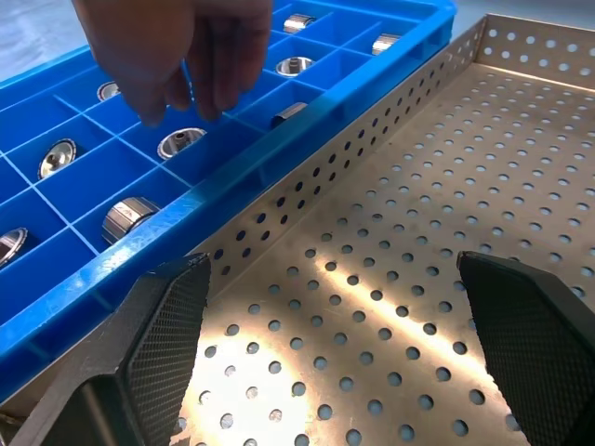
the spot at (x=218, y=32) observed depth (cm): 18.1
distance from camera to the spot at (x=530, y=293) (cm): 7.3
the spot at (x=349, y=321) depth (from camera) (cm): 19.0
